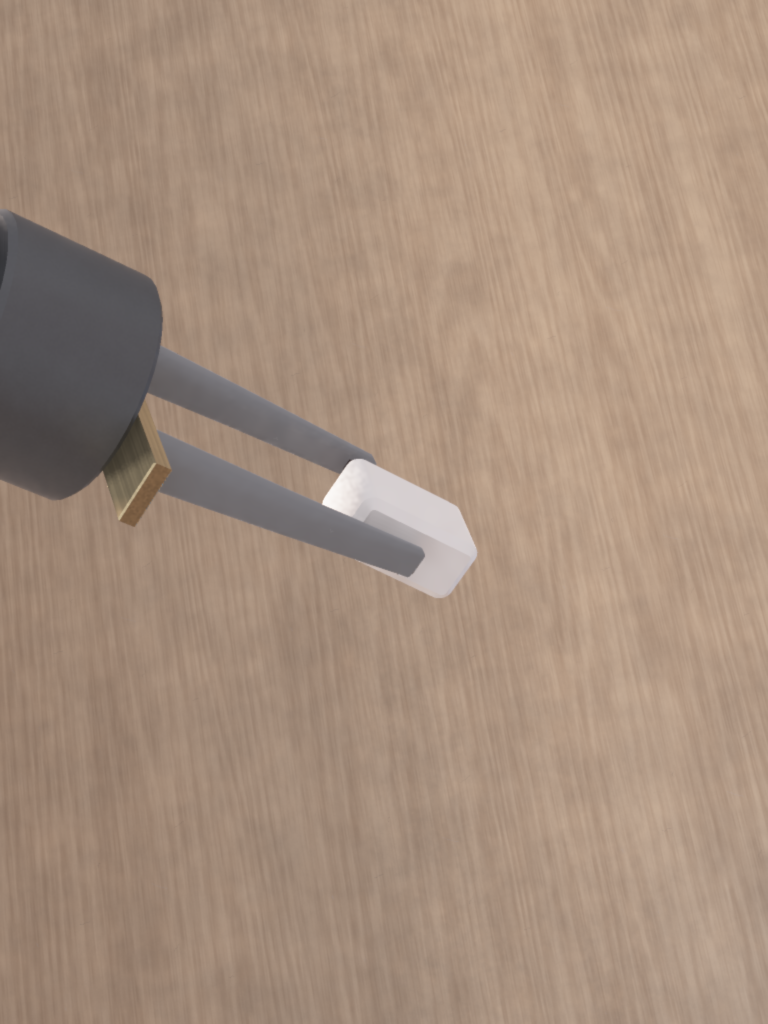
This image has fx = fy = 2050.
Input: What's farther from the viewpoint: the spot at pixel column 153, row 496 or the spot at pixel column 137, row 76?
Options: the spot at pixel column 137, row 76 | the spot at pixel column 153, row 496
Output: the spot at pixel column 137, row 76
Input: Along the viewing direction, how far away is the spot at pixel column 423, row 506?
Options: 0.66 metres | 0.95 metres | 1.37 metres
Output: 0.66 metres
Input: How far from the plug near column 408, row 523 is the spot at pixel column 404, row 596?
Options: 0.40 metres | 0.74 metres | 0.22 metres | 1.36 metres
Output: 1.36 metres
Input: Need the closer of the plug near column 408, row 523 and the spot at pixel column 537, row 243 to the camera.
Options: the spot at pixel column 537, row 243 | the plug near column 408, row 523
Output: the plug near column 408, row 523
